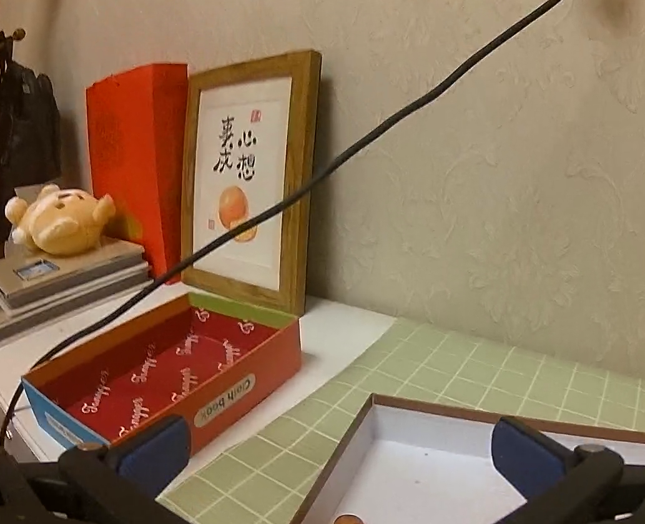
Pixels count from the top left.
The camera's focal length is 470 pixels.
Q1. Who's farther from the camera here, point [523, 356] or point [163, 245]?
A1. point [163, 245]

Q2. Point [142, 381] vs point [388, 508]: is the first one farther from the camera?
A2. yes

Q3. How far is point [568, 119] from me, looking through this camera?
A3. 42.3 centimeters

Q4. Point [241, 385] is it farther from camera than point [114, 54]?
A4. no

